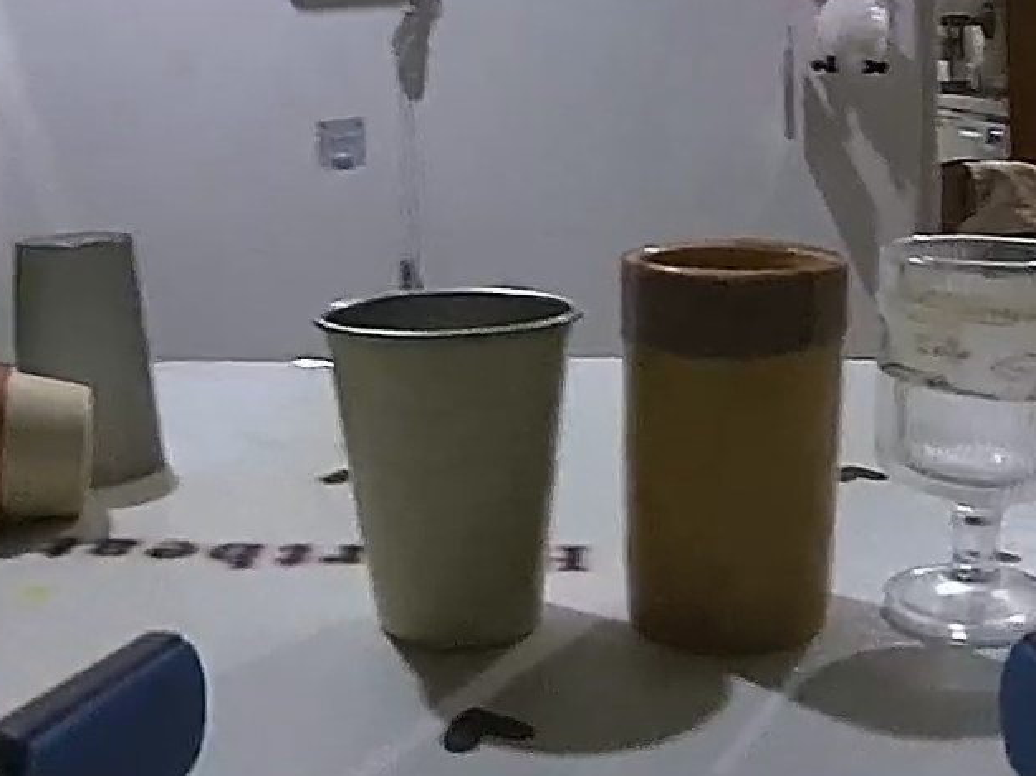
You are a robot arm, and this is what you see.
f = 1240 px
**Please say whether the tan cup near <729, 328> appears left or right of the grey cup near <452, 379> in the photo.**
Right

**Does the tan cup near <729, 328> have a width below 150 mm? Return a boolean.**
True

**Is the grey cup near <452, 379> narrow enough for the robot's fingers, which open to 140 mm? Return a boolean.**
True

